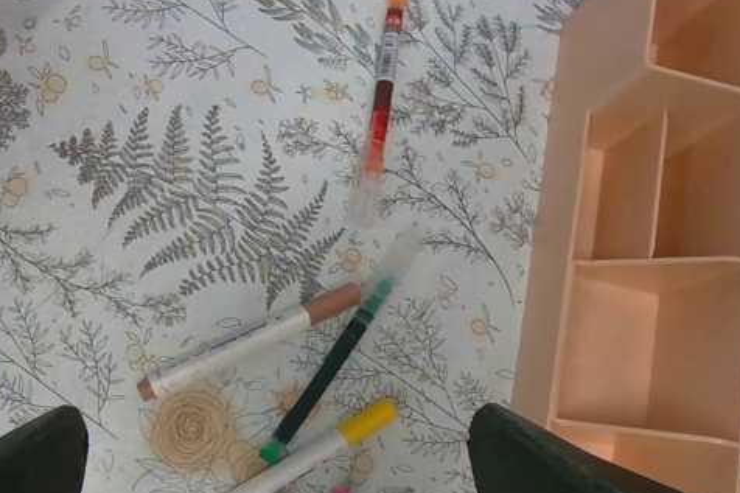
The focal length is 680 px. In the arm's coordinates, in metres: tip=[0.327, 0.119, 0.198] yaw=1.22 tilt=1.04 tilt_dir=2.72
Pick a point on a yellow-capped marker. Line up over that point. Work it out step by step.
Yellow-capped marker: at (286, 467)
Going straight down, the gripper lands at: (233, 436)
Offset right in the picture ≈ 0.026 m
Offset up in the picture ≈ -0.016 m
Picture right, in the arm's axes = (cos(yaw), sin(yaw)) = (cos(1.22), sin(1.22)) = (0.344, 0.939)
Picture up, in the arm's axes = (-sin(yaw), cos(yaw)) = (-0.939, 0.344)
Move = offset right * picture right + offset up * picture up = 0.026 * (0.344, 0.939) + (-0.016) * (-0.939, 0.344) = (0.024, 0.019) m
New position = tip + move = (0.327, 0.119) + (0.024, 0.019) = (0.351, 0.138) m
Distance to move = sqrt(0.024^2 + 0.019^2) = 0.031 m
Lined up to begin with (within 0.02 m)? 0.031 >= 0.02, so no
